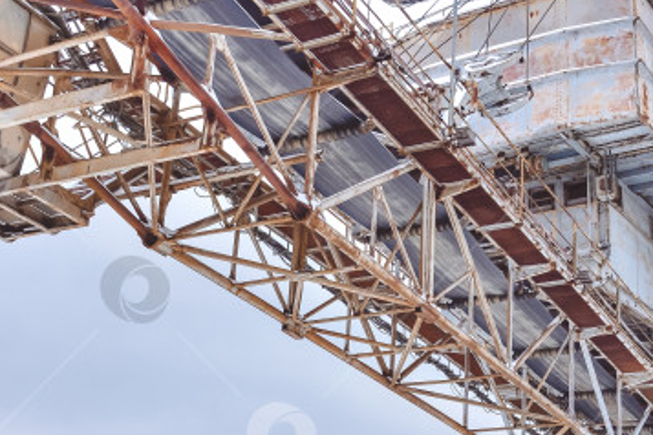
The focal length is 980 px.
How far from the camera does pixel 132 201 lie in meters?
11.5

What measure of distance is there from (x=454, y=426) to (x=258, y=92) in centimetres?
678

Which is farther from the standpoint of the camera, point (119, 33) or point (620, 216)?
point (620, 216)

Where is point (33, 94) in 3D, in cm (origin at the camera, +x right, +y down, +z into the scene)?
(-298, -124, 1037)

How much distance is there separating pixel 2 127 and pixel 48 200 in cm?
169

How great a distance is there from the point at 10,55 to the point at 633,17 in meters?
12.6

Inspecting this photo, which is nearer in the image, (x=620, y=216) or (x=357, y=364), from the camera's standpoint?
(x=357, y=364)

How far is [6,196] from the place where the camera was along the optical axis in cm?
1058

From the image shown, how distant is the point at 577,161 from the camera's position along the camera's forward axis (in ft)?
62.3

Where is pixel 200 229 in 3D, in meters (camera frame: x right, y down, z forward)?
(-1.45, 0.15, 11.47)

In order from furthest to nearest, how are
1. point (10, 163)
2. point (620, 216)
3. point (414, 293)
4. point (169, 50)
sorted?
point (620, 216)
point (414, 293)
point (10, 163)
point (169, 50)

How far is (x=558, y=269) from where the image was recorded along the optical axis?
14.4m

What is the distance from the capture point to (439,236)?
14119 millimetres

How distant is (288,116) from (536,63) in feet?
29.2

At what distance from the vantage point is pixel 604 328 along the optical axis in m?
15.6

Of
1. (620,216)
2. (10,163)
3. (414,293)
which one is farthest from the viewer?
(620,216)

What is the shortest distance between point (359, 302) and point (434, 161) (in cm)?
222

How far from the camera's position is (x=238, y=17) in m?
10.3

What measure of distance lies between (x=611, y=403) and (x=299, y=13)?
38.5ft

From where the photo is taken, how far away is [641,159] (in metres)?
18.8

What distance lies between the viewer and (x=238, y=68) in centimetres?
1088

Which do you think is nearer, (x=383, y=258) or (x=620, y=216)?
(x=383, y=258)

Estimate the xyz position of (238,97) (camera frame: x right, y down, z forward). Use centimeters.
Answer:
(-101, -137, 1162)
